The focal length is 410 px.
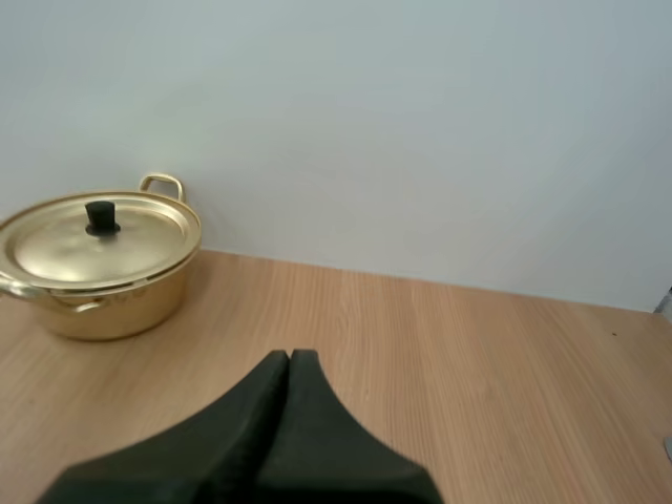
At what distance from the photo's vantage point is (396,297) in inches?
18.49

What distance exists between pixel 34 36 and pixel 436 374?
492 millimetres

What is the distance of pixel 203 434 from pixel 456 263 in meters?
0.46

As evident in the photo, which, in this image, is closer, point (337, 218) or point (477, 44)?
point (477, 44)

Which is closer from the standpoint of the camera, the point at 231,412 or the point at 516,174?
the point at 231,412

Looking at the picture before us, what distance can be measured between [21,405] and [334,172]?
335 millimetres

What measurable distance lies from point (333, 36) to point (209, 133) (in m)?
0.16

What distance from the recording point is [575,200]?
0.44 meters

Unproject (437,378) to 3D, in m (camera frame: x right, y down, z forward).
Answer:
(0.091, 0.113, 0.374)

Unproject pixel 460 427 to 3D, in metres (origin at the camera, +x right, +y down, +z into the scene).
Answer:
(0.100, 0.141, 0.332)

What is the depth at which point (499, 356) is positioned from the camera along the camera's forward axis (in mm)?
409

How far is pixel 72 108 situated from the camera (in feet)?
1.36

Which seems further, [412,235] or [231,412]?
[412,235]

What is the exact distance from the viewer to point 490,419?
13.50 inches

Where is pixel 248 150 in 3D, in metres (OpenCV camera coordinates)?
(-0.095, -0.111, 0.429)

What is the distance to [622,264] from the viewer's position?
1.575 feet

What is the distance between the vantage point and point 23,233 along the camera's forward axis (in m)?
0.36

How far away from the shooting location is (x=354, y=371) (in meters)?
0.37

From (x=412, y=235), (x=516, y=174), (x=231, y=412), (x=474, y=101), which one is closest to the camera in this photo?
(x=231, y=412)

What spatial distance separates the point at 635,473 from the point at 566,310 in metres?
0.21

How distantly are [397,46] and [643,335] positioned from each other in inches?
16.85

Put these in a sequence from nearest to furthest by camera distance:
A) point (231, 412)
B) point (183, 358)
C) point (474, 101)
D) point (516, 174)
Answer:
point (231, 412), point (183, 358), point (474, 101), point (516, 174)

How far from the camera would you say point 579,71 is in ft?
1.21
